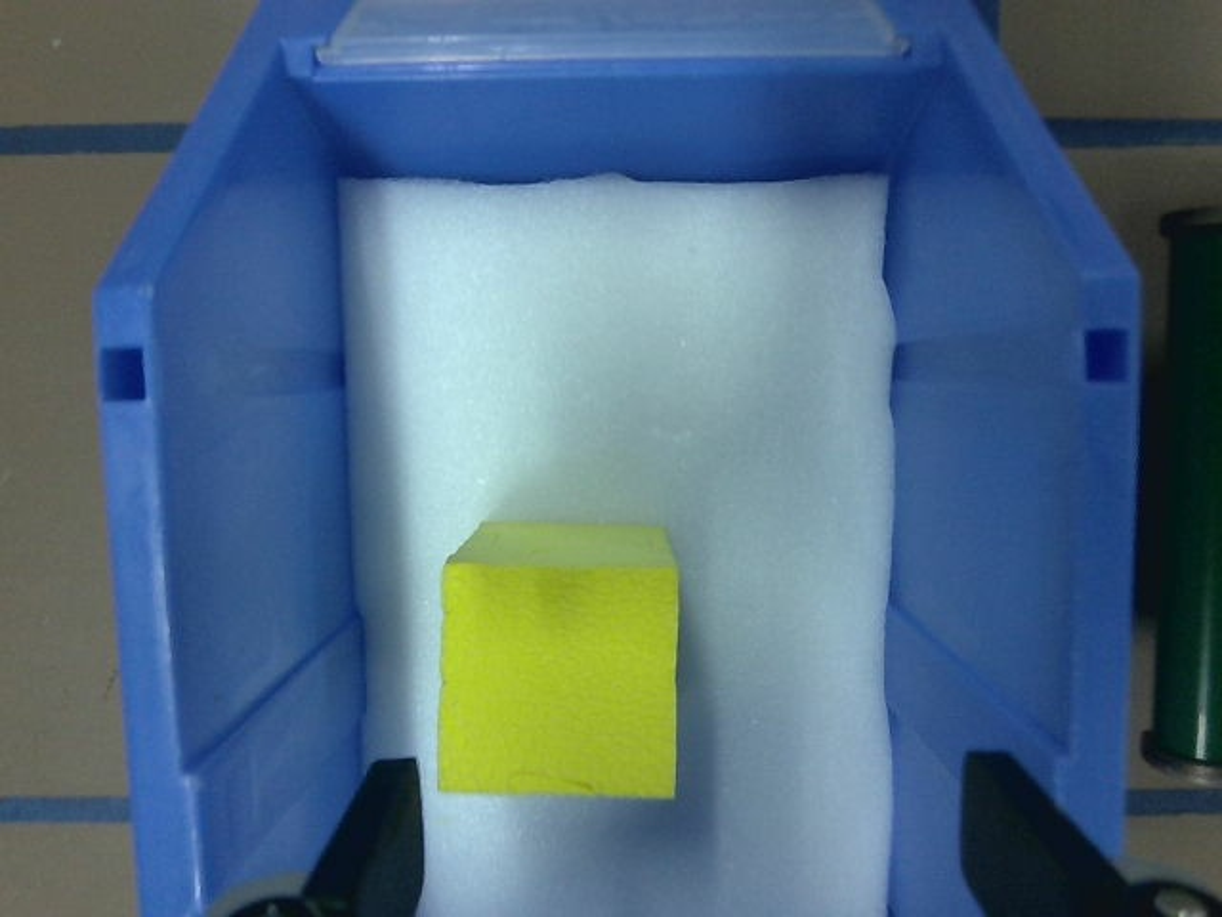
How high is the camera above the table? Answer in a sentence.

The camera is at 12.1 inches.

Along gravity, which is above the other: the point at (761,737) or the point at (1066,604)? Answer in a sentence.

It's the point at (1066,604).

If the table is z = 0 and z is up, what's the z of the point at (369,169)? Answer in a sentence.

Its height is 1.3 inches.

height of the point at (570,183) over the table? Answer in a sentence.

Its height is 1.3 inches.

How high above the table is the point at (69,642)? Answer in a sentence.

Its height is 0.0 inches.

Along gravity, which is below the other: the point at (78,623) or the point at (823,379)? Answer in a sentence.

It's the point at (78,623).

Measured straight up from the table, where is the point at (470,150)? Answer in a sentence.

Its height is 1.6 inches.

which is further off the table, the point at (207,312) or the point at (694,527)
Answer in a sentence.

It's the point at (207,312).

